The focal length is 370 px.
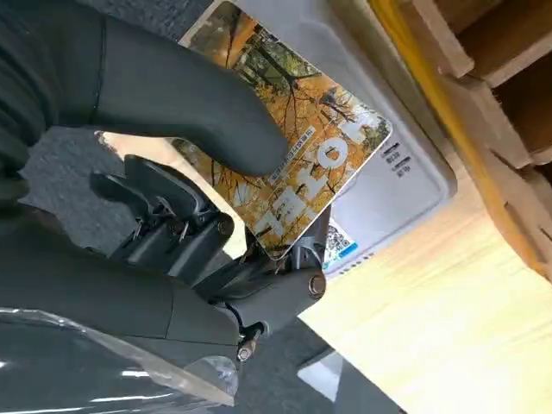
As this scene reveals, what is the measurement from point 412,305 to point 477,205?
7.8 cm

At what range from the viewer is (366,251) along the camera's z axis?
0.668 ft

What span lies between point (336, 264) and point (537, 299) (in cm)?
13.6

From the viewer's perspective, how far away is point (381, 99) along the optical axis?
171 millimetres

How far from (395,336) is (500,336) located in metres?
0.070

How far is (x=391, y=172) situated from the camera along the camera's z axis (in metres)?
0.180

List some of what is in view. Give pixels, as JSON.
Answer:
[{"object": "card", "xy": [306, 165]}]

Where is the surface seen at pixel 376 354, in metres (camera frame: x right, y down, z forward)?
(0.071, 0.105, 0.262)

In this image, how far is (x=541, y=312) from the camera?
236 millimetres

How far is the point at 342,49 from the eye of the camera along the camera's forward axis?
6.51 inches

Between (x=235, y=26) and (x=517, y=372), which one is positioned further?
(x=517, y=372)

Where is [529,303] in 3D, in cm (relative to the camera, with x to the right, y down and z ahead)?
(16.1, 6.1, 23.3)

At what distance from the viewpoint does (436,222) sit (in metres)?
0.206

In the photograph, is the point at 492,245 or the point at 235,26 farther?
the point at 492,245

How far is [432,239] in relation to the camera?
21.2 cm

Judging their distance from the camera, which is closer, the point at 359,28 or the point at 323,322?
the point at 359,28

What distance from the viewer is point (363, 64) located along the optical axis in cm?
16.7

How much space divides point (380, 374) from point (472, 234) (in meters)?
0.130
